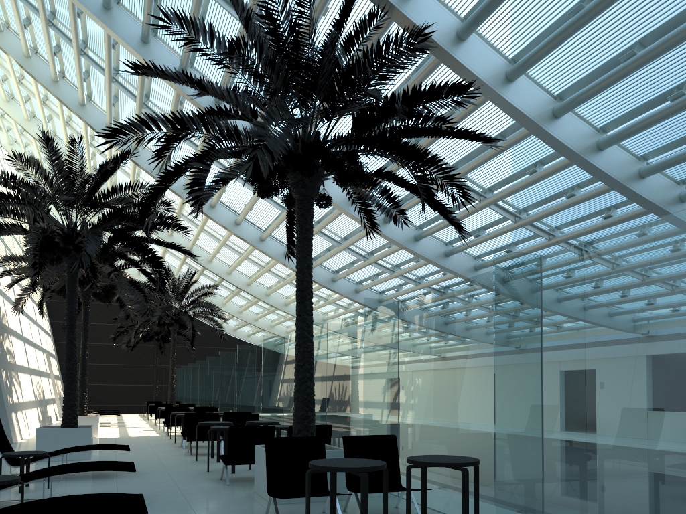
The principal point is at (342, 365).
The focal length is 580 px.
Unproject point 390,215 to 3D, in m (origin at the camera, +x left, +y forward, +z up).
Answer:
(-0.82, 10.09, 2.59)

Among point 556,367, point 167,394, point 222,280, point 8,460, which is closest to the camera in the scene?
point 556,367

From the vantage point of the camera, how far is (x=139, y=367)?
118 feet

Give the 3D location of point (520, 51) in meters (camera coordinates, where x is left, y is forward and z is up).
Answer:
(-2.63, 8.68, 4.67)

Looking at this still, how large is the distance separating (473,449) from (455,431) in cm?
38

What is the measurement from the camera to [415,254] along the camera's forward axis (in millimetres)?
15155

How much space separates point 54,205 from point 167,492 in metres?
7.68

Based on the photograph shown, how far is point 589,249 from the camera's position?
4.75 m

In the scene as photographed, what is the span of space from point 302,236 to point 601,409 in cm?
480

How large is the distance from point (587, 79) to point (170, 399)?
68.9 ft

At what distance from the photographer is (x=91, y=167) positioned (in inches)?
902

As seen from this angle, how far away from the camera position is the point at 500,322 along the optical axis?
5095 millimetres

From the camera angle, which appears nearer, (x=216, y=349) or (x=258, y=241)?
(x=258, y=241)

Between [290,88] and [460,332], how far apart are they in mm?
3709

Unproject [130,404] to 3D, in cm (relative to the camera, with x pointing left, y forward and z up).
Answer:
(1294, 3565, -238)

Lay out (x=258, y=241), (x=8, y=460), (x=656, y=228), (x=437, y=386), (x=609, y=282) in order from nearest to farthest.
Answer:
1. (x=656, y=228)
2. (x=609, y=282)
3. (x=437, y=386)
4. (x=8, y=460)
5. (x=258, y=241)

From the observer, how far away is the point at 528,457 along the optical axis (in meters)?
5.14

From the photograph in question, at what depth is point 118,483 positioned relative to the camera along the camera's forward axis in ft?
28.7

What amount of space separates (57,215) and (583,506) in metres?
36.2

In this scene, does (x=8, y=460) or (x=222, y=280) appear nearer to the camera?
(x=8, y=460)

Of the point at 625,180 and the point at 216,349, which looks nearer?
the point at 625,180

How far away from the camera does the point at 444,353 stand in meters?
6.79

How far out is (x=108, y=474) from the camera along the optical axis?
9.73 m
